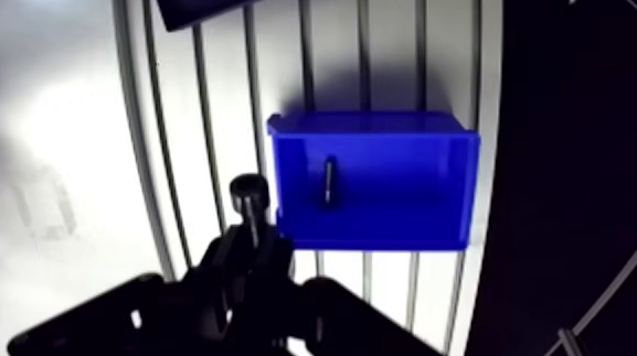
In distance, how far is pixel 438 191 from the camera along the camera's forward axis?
396mm

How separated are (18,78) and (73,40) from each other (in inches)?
3.75

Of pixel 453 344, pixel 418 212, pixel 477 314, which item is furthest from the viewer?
pixel 477 314

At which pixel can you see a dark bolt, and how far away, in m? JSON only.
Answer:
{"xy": [252, 204], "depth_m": 0.160}

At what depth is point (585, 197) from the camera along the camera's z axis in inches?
53.05

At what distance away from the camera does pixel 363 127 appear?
32.3 centimetres

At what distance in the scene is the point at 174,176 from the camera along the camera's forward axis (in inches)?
16.52

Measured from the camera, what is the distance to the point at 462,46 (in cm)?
34.5

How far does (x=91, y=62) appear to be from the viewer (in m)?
0.368

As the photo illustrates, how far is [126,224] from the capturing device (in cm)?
43.5

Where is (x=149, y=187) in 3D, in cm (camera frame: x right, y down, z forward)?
(-18.0, 0.9, 42.6)

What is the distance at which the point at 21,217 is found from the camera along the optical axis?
1.473 ft

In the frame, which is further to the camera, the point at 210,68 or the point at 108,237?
the point at 108,237

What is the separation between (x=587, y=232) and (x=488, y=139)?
138.0 centimetres

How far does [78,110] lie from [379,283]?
0.371m

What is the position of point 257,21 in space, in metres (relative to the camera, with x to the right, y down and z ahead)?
(-0.054, -0.139, 0.353)

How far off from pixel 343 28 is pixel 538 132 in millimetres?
1172

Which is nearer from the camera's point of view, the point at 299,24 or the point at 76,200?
the point at 299,24
